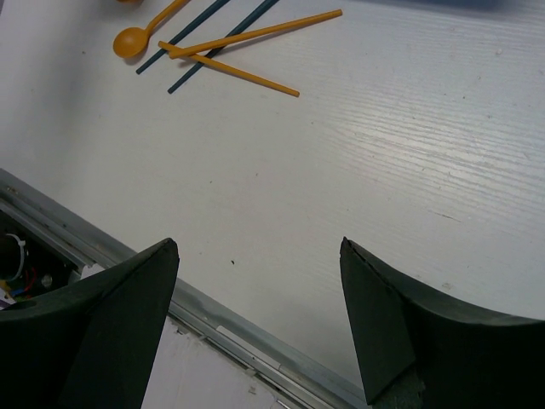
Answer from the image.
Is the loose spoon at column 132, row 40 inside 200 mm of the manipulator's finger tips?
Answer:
No
